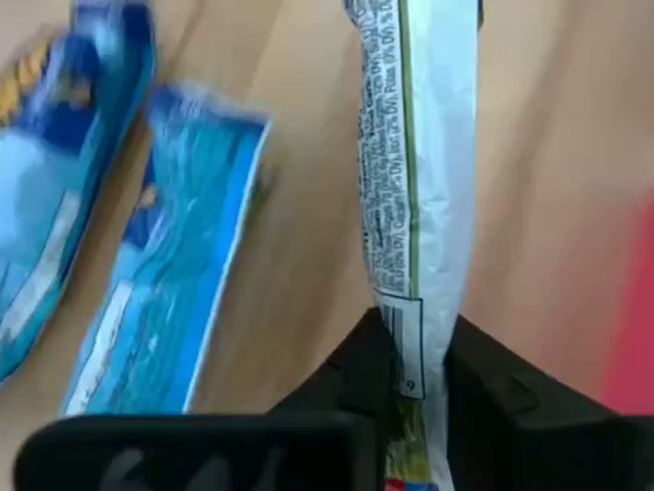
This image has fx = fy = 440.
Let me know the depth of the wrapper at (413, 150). 0.075 m
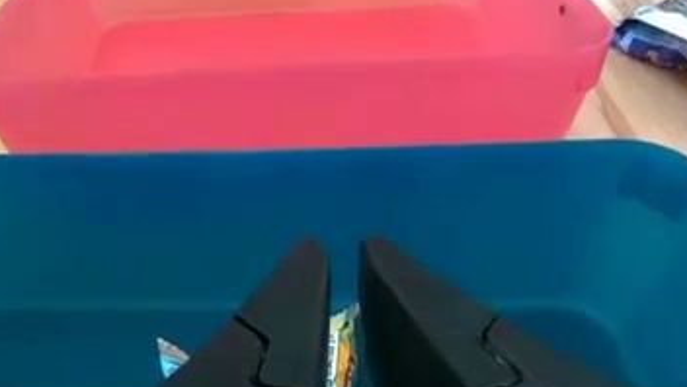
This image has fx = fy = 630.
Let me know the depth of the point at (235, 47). 0.365 m
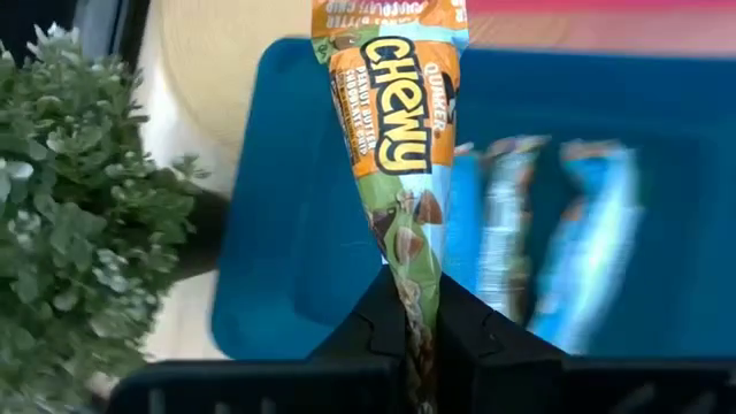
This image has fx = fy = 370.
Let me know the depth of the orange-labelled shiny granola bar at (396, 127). 0.080 m
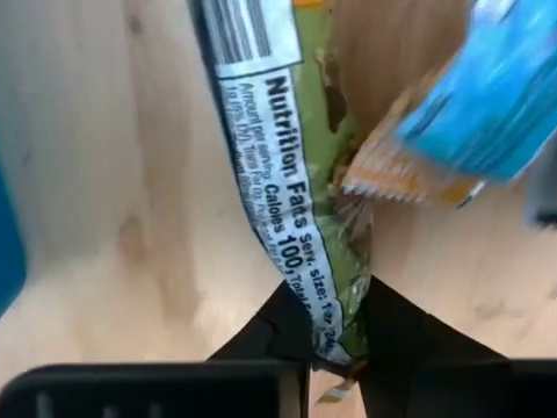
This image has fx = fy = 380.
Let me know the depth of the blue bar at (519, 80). 0.065 m
